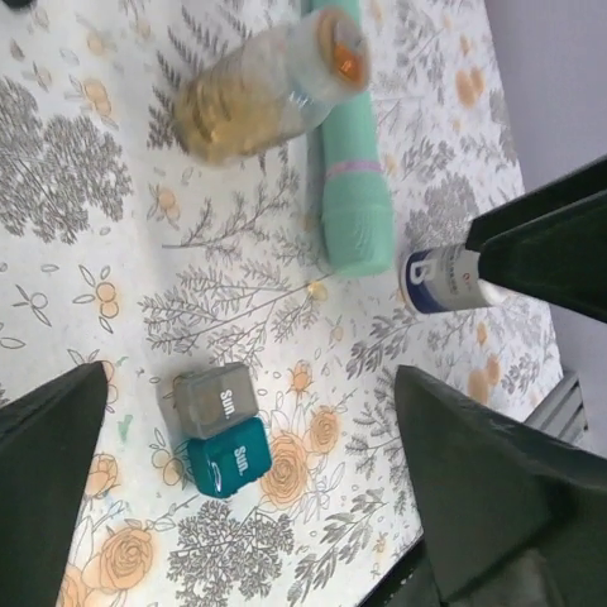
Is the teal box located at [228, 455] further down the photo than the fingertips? Yes.
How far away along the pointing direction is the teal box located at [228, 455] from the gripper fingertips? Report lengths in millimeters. The teal box located at [228, 455]: 30 mm.
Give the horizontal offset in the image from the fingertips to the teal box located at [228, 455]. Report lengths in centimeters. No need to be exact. 1 cm left, more or less.
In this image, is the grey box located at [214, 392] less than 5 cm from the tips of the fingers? no
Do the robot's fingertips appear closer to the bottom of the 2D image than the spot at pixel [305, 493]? No.
